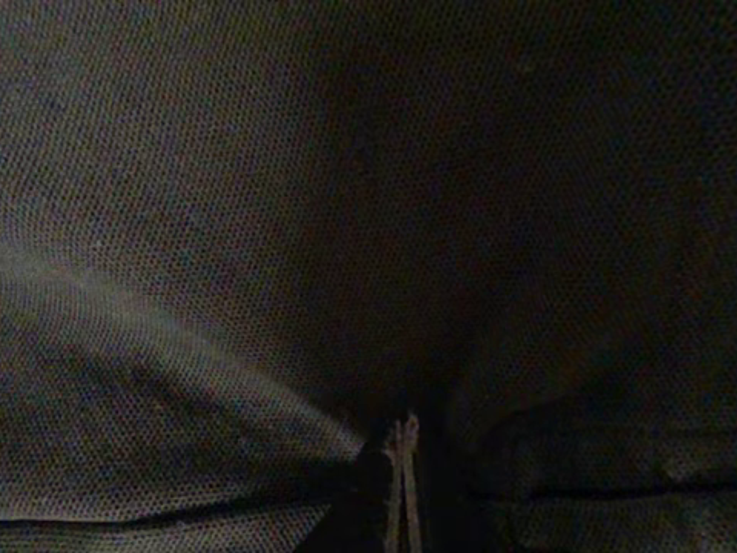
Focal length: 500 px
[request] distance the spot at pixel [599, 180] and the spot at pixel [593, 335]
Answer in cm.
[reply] 2.7 centimetres
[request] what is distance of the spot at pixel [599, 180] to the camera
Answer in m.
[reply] 0.081 metres
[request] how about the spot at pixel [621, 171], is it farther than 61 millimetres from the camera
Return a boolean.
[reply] True
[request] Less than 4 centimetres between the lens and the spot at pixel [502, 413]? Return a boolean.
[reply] False
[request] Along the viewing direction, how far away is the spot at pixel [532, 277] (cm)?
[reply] 8.8 centimetres
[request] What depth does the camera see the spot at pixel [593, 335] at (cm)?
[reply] 8.7 centimetres
